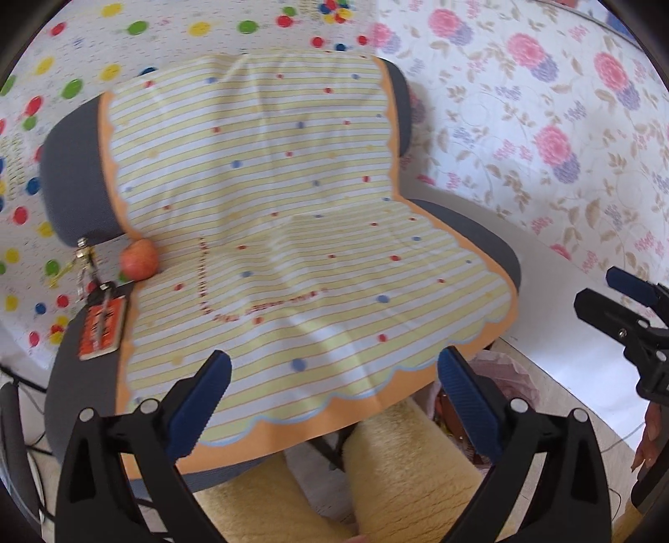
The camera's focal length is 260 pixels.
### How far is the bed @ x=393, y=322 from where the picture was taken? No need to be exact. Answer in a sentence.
I can't answer that: there isn't a bed in the photo.

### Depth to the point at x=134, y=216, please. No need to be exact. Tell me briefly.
It's 34 cm away.

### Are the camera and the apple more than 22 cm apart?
Yep

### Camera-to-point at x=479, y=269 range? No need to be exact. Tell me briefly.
It's roughly 37 cm from the lens.

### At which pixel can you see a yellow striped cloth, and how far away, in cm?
x=272, y=209, 47 cm

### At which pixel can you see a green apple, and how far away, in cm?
I can't tell, because I don't see any green apple.

